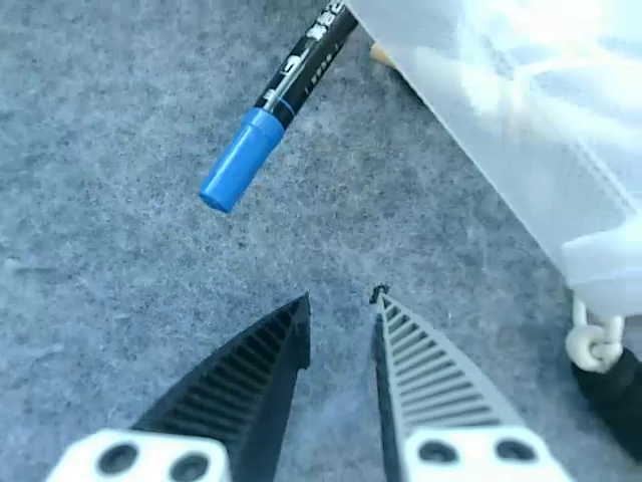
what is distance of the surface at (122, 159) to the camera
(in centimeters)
15.0 centimeters

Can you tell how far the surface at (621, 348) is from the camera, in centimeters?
12.6 centimeters

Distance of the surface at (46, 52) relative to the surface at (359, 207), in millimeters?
121 millimeters

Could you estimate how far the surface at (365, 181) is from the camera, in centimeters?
14.2 centimeters

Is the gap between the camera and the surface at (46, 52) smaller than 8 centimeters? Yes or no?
No

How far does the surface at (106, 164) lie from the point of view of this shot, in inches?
5.9 inches

